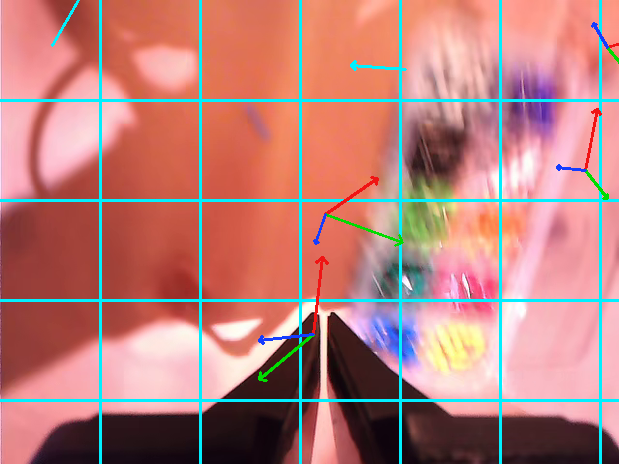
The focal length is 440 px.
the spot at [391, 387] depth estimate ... 3.4 in
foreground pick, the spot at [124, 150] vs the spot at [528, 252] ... the spot at [124, 150]
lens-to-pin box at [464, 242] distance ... 6.9 in
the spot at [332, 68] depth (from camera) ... 6.3 in
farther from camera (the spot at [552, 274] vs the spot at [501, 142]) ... the spot at [552, 274]
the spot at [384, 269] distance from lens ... 6.7 in
